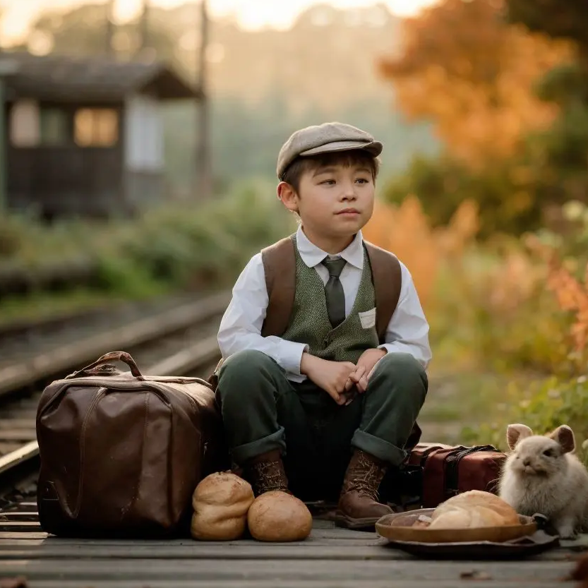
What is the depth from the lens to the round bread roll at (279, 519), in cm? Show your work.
Opposite edges: (247, 517), (312, 517)
Real span parallel to the image plane ≈ 22.6 cm
Span in the image = 312 - 247 = 65 px
Focal length ≈ 1080 px
Depth = focal length × real span / span in the image = 1080 × 22.6 / 65 = 375.5 cm
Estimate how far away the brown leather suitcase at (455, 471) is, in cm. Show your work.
Opposite edges: (405, 468), (501, 472)
Real span parallel to the image plane ≈ 37.9 cm
Span in the image = √((501 - 405)² + (472 - 468)²) = 96 px
Depth = focal length × real span / span in the image = 1080 × 37.9 / 96 = 426.4 cm
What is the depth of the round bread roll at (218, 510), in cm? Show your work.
Opposite edges: (222, 472), (222, 541)
Real span parallel to the image plane ≈ 24.2 cm
Span in the image = 541 - 472 = 69 px
Depth = focal length × real span / span in the image = 1080 × 24.2 / 69 = 378.8 cm
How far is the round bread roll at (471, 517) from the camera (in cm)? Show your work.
Opposite edges: (429, 521), (504, 518)
Real span parallel to the image plane ≈ 24.3 cm
Span in the image = √((504 - 429)² + (521 - 518)²) = 75 px
Depth = focal length × real span / span in the image = 1080 × 24.3 / 75 = 349.9 cm
